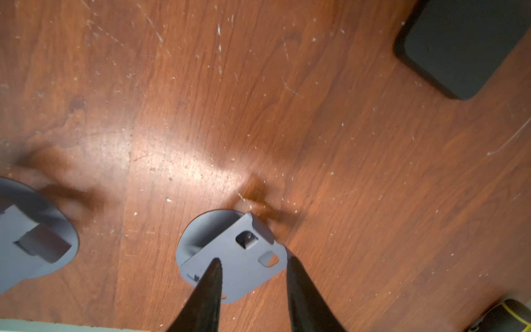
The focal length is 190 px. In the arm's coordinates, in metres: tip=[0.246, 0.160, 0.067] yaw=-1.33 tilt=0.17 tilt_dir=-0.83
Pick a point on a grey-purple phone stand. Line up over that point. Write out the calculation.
Grey-purple phone stand: pixel (229, 235)
Going straight down, the gripper lands at: (249, 220)
Offset right in the image ≈ -0.014 m
Offset up in the image ≈ -0.012 m
Image right, in the arm's axes = (cos(yaw), sin(yaw)) = (cos(-1.33), sin(-1.33)) = (0.238, -0.971)
Image up, in the arm's axes = (-sin(yaw), cos(yaw)) = (0.971, 0.238)
Move = offset right · image right + offset up · image up = -0.014 · (0.238, -0.971) + (-0.012) · (0.971, 0.238) = (-0.015, 0.011) m
New position = tip + move = (0.246, 0.160) + (-0.015, 0.011) = (0.231, 0.171) m
Distance to move = √((-0.015)² + 0.011²) = 0.019 m
Lined up to begin with (within 0.02 m)? 0.019 < 0.02, so yes
